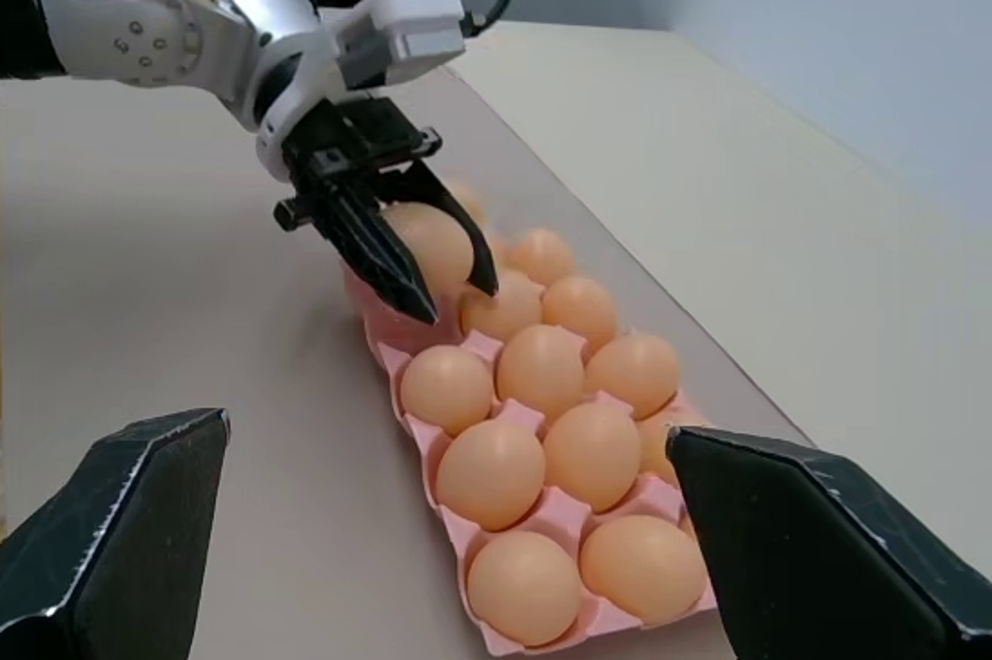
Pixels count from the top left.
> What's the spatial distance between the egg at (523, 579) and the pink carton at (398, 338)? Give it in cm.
15
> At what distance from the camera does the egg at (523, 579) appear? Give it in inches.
10
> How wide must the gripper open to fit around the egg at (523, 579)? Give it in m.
0.04
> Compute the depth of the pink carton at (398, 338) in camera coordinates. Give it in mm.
348
